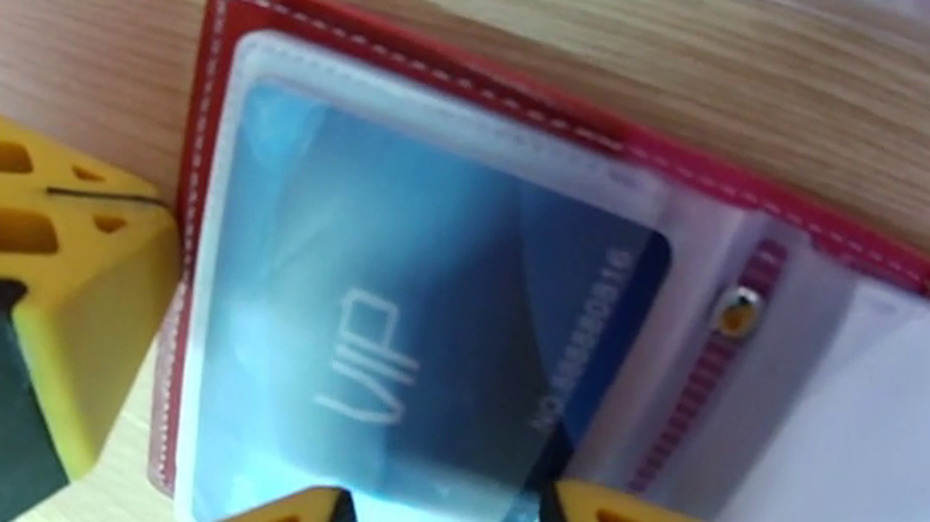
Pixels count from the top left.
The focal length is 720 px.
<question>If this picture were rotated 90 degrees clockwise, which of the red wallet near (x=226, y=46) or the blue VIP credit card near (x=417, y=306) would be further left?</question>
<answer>the blue VIP credit card</answer>
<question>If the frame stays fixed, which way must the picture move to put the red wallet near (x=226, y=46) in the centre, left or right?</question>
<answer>right</answer>
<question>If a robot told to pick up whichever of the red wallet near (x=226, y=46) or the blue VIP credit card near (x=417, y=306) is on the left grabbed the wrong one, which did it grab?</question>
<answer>the blue VIP credit card</answer>
